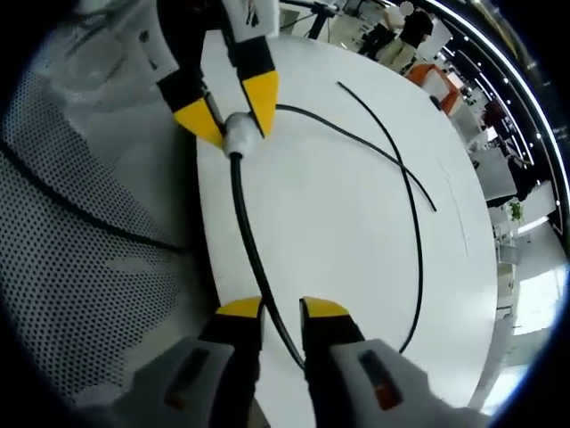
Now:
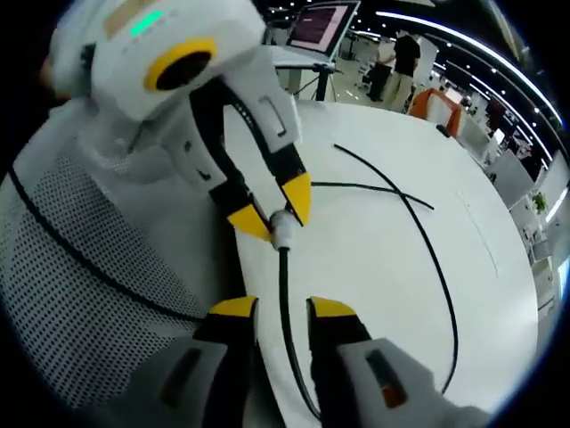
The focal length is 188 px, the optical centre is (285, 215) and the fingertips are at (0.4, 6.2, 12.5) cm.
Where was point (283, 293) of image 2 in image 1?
[239, 207]
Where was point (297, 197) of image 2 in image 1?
[259, 96]
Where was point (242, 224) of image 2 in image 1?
[192, 124]
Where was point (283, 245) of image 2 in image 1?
[235, 150]
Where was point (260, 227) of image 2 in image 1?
[211, 128]
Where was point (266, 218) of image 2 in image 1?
[221, 121]
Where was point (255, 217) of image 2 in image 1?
[206, 115]
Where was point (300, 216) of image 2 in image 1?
[261, 122]
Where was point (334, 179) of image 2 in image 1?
[313, 110]
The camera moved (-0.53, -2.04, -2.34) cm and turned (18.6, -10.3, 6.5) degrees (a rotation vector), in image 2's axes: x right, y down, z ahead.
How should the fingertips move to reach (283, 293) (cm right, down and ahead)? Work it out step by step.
In image 1: (239, 207)
Lens distortion: too large to triangulate
Depth by eye ~ 11.4 cm
Right of the camera ~ -0.1 cm
Down from the camera ~ 5.0 cm
From the fingertips = (right, down, depth) - fingertips = (-0.1, 5.0, 11.4) - (0.4, 6.2, 12.5) = (-0.5, -1.2, -1.1) cm
Would closing now pinch that exact spot? maybe
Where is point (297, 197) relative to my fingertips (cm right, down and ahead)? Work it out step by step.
In image 1: (259, 96)
Lens distortion: too large to triangulate
Depth by eye ~ 13.2 cm
Right of the camera = (x - centre x) * depth / focal length = (297 - 285) * 13.2 / 188 = 0.8 cm
Down from the camera = (y - centre y) * depth / focal length = (197 - 215) * 13.2 / 188 = -1.3 cm
From the fingertips = (right, down, depth) - fingertips = (0.8, -1.3, 13.2) - (0.4, 6.2, 12.5) = (0.4, -7.5, 0.7) cm
Would closing now pinch that exact spot? no
